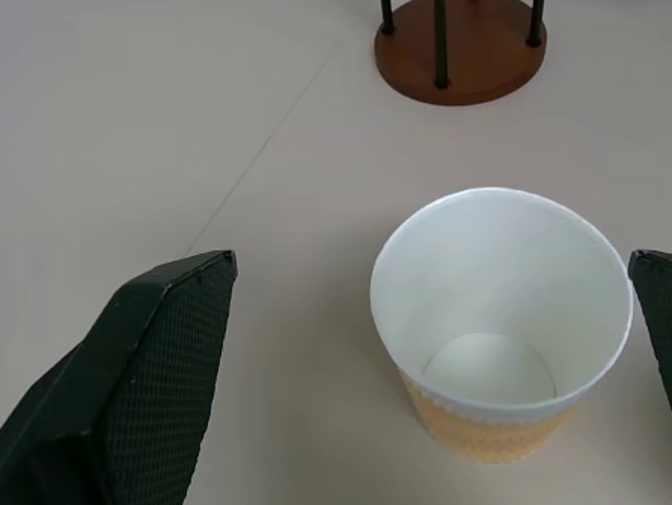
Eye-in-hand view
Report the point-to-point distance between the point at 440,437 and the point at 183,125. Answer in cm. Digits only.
24.4
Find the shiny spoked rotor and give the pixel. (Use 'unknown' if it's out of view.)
unknown
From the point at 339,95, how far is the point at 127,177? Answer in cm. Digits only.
13.3
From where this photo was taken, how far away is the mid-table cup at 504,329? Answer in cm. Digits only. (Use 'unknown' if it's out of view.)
23.7
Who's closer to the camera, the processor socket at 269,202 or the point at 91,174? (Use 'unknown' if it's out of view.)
unknown
